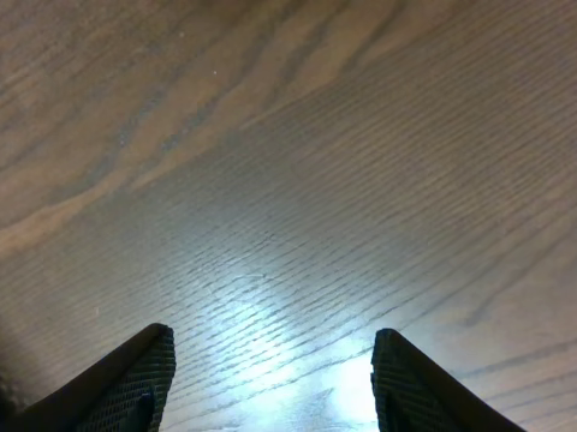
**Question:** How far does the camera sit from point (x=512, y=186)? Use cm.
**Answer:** 23.4 cm

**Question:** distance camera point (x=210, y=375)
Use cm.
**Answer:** 26.5 cm

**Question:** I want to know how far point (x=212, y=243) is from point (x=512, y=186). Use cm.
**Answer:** 18.2 cm

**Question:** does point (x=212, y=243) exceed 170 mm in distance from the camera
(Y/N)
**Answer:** Y

